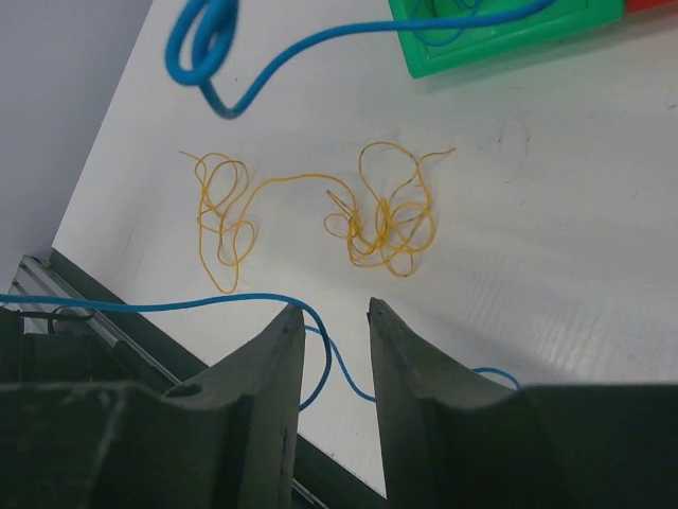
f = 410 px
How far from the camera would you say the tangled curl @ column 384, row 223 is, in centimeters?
29.2 cm
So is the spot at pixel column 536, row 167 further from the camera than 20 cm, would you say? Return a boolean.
true
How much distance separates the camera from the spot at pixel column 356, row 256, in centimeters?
29.8 cm
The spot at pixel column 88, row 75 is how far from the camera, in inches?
25.2 in
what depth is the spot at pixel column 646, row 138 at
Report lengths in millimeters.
216 mm
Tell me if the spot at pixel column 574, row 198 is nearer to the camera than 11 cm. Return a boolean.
false
